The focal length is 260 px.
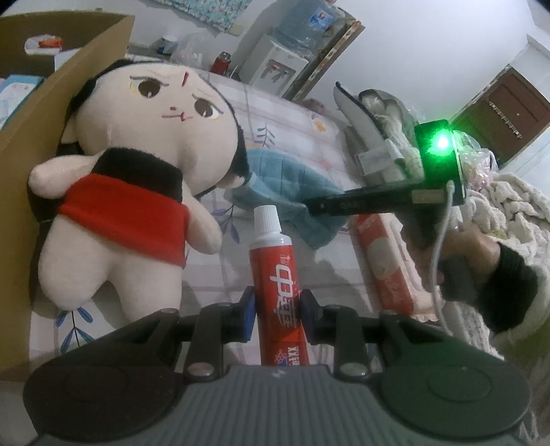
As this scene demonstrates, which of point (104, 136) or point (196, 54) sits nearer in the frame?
point (104, 136)

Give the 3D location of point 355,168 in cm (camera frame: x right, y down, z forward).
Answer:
(17.4, -12.0, 53.4)

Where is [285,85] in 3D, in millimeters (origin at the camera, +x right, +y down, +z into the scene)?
(69, -932, 1570)

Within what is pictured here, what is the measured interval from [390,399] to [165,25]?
186.4 centimetres

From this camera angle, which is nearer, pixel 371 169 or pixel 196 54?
pixel 371 169

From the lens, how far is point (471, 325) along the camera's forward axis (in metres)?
0.298

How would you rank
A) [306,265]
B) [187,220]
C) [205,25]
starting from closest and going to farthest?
[187,220] < [306,265] < [205,25]

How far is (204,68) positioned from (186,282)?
1.602 meters

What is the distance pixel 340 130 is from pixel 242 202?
434 millimetres

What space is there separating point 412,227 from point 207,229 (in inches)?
7.62

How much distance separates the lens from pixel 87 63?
0.473ft

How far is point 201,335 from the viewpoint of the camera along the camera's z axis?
0.076 m

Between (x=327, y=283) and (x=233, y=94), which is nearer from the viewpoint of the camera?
(x=327, y=283)

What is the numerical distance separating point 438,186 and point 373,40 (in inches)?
75.72

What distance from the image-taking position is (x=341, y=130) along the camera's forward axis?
60.0cm

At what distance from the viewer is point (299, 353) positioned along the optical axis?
0.412ft

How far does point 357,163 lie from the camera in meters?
0.520

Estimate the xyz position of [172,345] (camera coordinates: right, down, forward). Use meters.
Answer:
(-0.036, 0.042, 0.078)

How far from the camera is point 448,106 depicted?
212.9 centimetres

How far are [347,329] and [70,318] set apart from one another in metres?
0.183

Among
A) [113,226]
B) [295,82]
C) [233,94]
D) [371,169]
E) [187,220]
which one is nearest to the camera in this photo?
[113,226]

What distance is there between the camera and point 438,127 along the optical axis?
191mm

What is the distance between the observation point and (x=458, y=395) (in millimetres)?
38
